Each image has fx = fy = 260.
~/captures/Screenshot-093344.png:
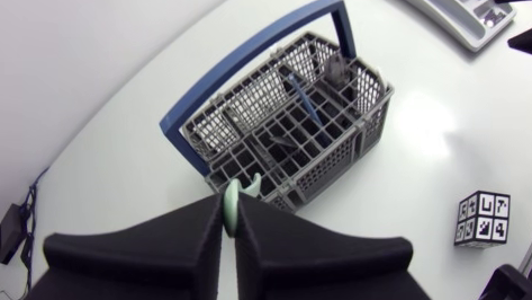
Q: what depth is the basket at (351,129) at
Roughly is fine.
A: 24 cm
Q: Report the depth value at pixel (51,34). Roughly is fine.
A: 39 cm
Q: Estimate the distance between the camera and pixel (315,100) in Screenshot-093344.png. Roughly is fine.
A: 28 cm
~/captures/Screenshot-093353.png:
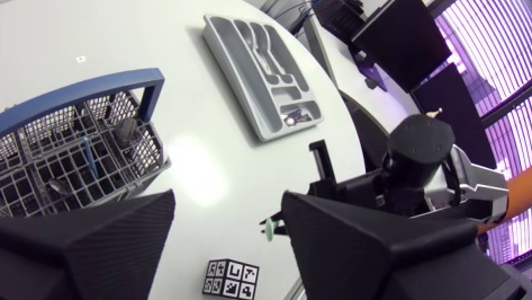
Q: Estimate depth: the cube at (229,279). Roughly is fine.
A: 34 cm
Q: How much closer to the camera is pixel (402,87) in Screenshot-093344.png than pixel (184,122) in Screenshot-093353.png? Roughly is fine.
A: 10 cm
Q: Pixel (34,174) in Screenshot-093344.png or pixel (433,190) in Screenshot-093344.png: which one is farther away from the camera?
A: pixel (34,174) in Screenshot-093344.png
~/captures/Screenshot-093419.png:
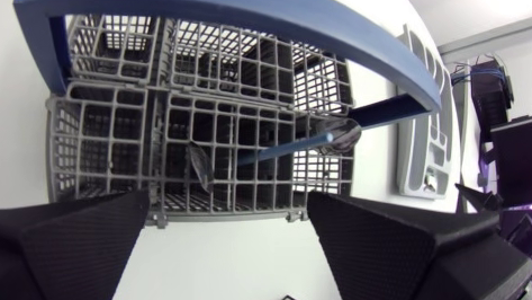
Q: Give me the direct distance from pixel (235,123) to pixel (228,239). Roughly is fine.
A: 17 cm
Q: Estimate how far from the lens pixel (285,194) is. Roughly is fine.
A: 18 cm
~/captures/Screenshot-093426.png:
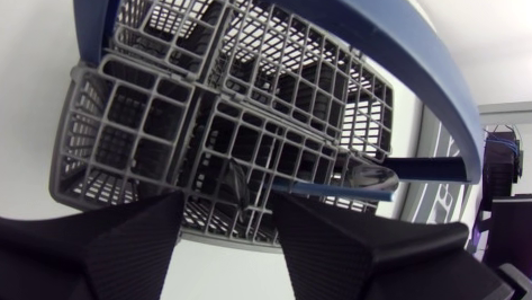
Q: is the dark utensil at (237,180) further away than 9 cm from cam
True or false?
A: true
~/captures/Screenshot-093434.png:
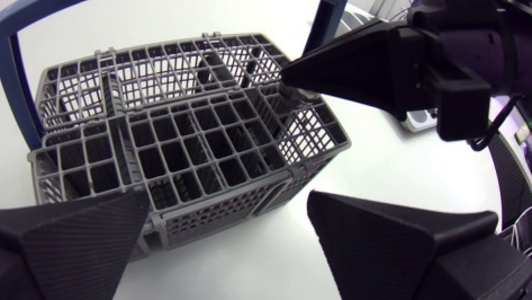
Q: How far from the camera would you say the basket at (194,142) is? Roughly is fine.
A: 16 cm
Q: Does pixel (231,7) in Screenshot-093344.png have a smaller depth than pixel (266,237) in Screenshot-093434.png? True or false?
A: false
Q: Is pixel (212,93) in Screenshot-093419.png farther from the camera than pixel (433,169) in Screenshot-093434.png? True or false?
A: false
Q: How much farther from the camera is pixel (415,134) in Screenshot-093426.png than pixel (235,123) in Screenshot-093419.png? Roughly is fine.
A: 31 cm
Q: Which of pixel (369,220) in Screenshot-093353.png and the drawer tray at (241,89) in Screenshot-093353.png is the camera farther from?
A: the drawer tray at (241,89) in Screenshot-093353.png
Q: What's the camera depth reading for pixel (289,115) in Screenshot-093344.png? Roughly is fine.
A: 27 cm
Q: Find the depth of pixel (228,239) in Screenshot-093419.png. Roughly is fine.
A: 28 cm
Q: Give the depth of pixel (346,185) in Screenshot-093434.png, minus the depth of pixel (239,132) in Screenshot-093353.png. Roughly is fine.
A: -22 cm
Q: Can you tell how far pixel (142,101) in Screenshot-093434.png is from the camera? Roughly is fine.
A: 16 cm
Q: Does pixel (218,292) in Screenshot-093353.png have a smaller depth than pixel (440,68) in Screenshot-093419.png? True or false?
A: true
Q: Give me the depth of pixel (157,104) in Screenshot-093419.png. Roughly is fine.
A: 13 cm
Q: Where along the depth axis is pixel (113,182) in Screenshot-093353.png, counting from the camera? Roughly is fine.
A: 24 cm
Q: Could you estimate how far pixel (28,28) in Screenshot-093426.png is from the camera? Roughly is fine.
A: 14 cm
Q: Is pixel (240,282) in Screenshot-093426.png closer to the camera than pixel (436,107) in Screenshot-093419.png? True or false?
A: false
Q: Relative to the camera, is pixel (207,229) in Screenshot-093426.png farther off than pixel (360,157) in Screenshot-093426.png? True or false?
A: false
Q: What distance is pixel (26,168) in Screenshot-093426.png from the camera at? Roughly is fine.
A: 15 cm
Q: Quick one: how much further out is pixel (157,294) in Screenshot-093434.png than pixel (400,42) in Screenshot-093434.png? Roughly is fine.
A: 9 cm
